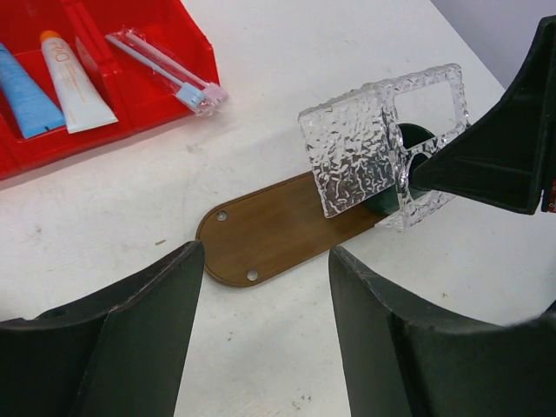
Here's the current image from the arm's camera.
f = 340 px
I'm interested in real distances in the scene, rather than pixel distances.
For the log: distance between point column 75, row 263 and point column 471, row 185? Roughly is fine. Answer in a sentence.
Point column 75, row 263 and point column 471, row 185 are 0.37 meters apart.
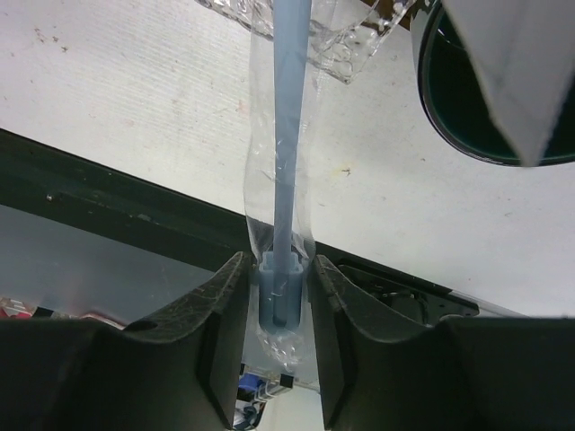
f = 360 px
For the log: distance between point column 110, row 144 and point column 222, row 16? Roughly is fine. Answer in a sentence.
Point column 110, row 144 and point column 222, row 16 are 0.17 meters apart.
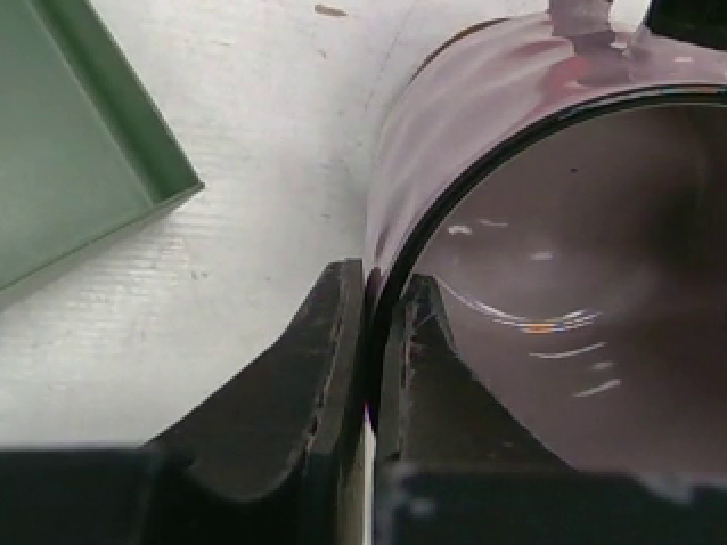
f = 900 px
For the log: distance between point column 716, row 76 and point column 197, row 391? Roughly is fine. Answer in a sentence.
Point column 716, row 76 and point column 197, row 391 are 0.23 meters apart.
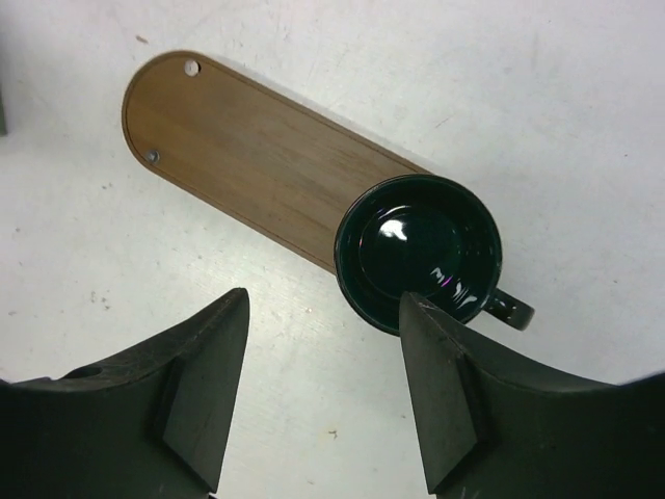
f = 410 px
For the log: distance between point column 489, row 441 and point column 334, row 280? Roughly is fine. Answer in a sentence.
Point column 489, row 441 and point column 334, row 280 are 0.27 meters apart.
